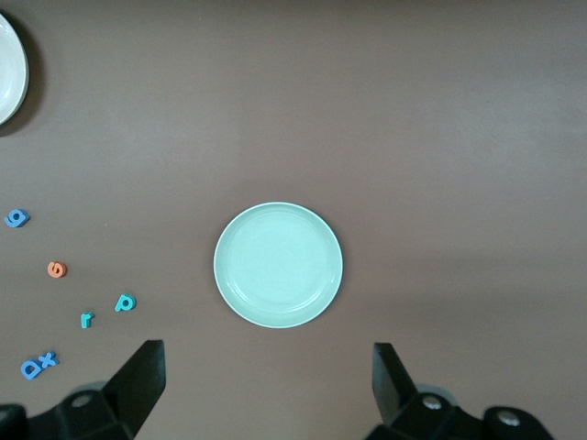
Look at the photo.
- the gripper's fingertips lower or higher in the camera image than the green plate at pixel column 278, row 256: lower
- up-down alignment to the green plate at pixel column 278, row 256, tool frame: down: 0.041m
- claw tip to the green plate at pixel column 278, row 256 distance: 0.399m
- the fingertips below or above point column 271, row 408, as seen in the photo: above
